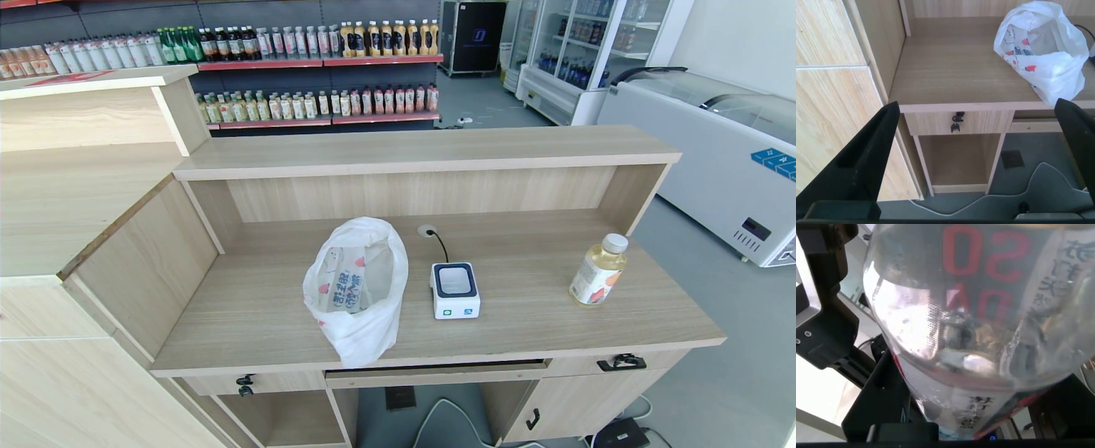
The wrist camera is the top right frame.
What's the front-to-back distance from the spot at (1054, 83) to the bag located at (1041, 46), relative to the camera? By about 7.2 inches.
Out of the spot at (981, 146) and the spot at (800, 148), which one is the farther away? The more distant is the spot at (981, 146).
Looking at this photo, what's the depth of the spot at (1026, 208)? It's about 37.3 inches away.
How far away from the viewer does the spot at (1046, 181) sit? The spot at (1046, 181) sits about 40.5 inches away.
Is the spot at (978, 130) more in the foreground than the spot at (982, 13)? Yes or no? yes
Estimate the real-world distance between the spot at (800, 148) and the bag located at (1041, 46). I'd say 30.9 inches.
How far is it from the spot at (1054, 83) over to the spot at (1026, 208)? Close to 29.3 inches.
